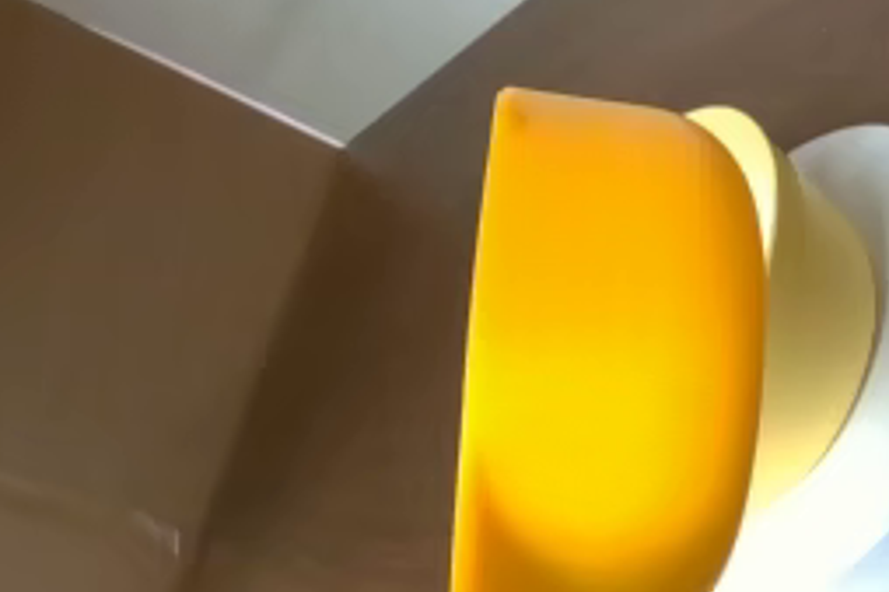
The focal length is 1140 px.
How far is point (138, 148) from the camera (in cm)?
107.2
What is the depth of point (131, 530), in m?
1.005
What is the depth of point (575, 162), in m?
0.113
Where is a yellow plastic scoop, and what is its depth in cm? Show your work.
Position in the image: (610, 411)
Edge pixels: (466, 402), (753, 424)
Apparent size = sqrt((753 - 466)**2 + (424 - 402)**2) = 288 px
True size ~ 2.8 cm
Depth = focal length * true size / apparent size = 1140 * 2.8 / 288 = 11.1 cm
